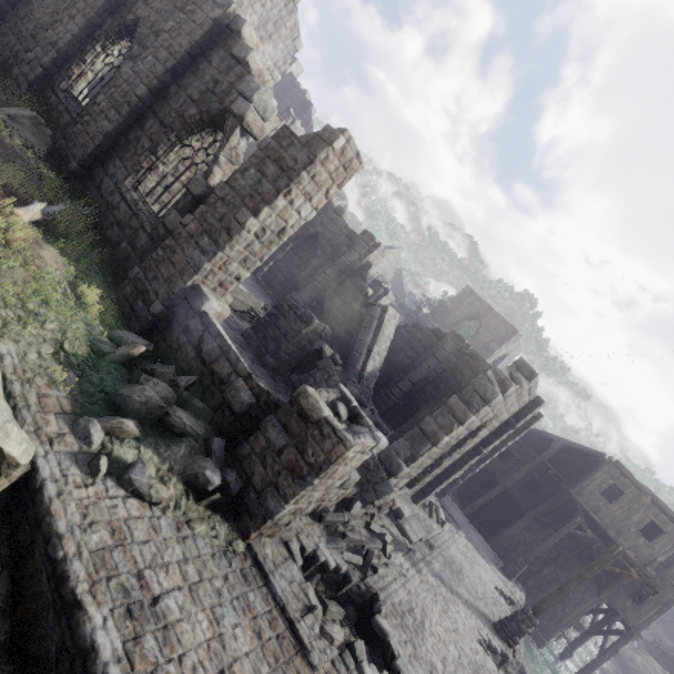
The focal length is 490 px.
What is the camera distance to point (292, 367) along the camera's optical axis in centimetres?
1594

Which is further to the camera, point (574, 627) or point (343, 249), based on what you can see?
point (574, 627)

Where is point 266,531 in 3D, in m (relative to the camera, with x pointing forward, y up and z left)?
(8.44, -3.28, 1.24)

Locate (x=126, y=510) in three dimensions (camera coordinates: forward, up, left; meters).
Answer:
(6.31, -2.27, 2.78)

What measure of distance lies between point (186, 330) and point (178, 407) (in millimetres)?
2492

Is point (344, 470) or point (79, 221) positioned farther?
point (79, 221)

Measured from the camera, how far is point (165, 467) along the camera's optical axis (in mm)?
7237

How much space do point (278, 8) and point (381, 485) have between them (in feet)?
73.8

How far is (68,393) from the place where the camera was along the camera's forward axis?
6.91 m

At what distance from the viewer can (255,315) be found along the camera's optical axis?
17888 millimetres

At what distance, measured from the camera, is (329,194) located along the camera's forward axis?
10.5m

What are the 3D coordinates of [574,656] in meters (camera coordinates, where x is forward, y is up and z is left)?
(38.12, -22.26, -16.38)

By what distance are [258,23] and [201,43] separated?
13627 millimetres

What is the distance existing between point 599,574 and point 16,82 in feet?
120

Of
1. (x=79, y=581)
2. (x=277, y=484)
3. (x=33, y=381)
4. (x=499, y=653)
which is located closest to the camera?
(x=79, y=581)

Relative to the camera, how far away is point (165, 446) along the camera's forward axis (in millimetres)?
7486

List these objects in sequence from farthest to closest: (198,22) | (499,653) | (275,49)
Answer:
1. (275,49)
2. (499,653)
3. (198,22)

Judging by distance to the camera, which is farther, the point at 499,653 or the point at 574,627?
the point at 574,627

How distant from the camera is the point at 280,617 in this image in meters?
7.61

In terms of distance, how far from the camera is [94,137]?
11.9 metres

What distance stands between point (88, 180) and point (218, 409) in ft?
24.9

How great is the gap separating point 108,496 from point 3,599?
1529 millimetres

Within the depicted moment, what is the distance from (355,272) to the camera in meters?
24.9
